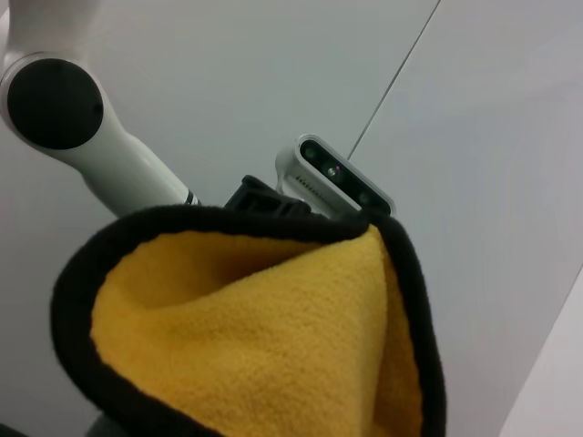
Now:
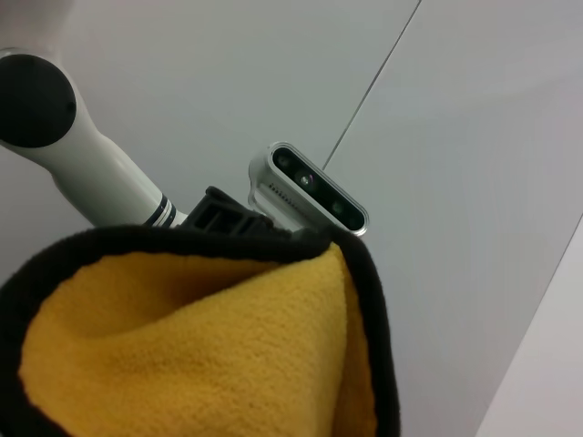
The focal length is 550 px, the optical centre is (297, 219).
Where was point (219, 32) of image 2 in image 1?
[240, 33]
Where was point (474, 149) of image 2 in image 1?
[495, 146]
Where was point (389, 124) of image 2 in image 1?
[409, 122]
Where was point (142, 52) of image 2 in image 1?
[165, 54]
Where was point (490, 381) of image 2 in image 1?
[513, 379]
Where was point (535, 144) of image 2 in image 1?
[557, 140]
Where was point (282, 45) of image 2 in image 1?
[302, 45]
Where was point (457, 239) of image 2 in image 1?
[479, 237]
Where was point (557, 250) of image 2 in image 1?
[581, 248]
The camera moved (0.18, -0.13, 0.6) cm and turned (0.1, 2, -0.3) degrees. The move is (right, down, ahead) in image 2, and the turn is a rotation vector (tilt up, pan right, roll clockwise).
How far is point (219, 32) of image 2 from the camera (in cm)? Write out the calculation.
Same point in image 1: (240, 33)
Lens distortion: small
Without the rotation = (240, 33) rotated by (-0.1, -2, 0.3) degrees = (222, 33)
Disparity in x = 222 − 219 = 3 px, too small to triangulate
Depth ≈ 69.8 cm
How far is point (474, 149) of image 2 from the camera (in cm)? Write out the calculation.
Same point in image 1: (495, 146)
Lens distortion: small
Without the rotation = (495, 146) rotated by (-0.1, -2, 0.3) degrees = (474, 149)
Disparity in x = 474 − 474 = 0 px, too small to triangulate
Depth ≈ 81.9 cm
